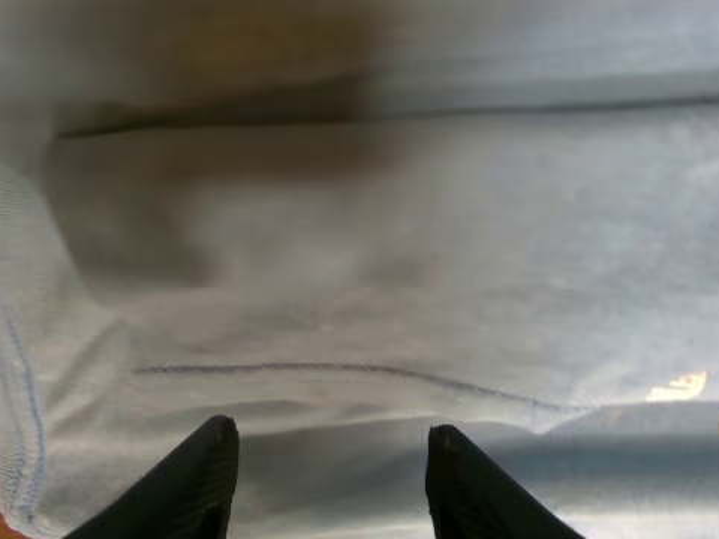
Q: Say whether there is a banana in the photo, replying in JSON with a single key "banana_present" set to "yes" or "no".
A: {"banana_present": "no"}
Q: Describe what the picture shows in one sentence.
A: A close-up view shows pale greyish fabric with folds and stitched seams, with two dark gripper fingers reaching in from the bottom edge.
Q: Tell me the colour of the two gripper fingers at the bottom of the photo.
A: The gripper fingers are black.
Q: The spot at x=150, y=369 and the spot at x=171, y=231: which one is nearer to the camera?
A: The spot at x=171, y=231
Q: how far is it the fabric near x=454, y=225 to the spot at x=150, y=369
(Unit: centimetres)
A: 10 cm
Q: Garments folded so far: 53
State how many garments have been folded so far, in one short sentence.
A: So far, 53 garments have been folded.
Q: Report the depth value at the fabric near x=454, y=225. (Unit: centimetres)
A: 11 cm
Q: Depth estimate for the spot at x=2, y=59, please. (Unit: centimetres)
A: 9 cm
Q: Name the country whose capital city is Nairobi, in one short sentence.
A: Nairobi is the capital of Kenya.
